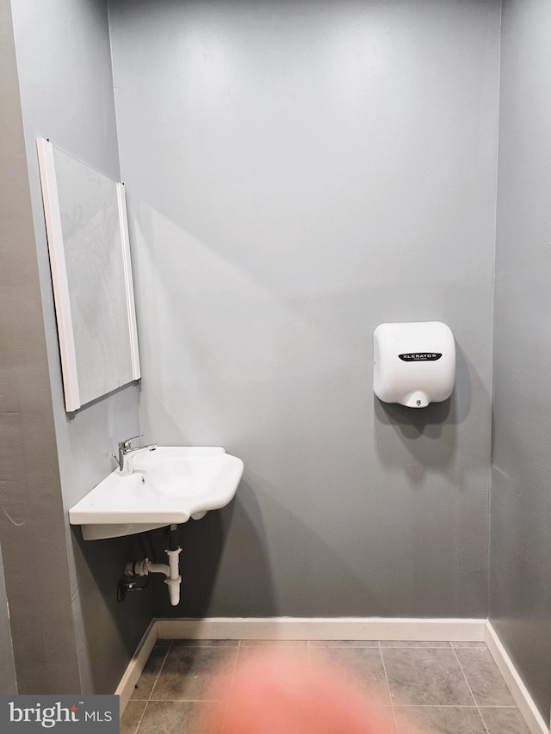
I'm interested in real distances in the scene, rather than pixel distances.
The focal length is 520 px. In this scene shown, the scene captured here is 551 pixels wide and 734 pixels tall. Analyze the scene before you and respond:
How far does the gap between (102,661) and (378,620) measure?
1.15m

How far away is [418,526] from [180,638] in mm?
1172

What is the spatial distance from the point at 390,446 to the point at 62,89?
1.75 m

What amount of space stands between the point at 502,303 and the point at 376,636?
4.96ft

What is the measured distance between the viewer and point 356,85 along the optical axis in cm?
201

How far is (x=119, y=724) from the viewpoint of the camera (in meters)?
1.79

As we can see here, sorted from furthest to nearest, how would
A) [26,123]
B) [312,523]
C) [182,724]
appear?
1. [312,523]
2. [182,724]
3. [26,123]

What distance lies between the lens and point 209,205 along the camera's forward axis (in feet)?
6.88

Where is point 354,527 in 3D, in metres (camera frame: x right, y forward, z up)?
(0.34, 2.21, -0.69)

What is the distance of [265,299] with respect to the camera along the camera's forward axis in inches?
83.7

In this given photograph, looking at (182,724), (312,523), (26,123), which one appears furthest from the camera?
(312,523)

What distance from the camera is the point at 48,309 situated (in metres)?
1.49

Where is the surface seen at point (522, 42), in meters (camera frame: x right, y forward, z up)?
(0.86, 1.80, 1.13)

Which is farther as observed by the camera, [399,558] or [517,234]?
[399,558]

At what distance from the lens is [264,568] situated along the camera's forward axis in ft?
7.40

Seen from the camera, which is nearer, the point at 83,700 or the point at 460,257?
the point at 83,700

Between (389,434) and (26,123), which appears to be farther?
(389,434)

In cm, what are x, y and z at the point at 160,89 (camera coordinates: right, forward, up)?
(-46, 205, 110)

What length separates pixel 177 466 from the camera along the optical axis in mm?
2072

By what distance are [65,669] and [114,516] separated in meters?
0.49

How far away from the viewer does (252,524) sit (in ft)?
7.33

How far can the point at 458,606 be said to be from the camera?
2240mm

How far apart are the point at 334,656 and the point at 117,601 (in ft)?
3.06
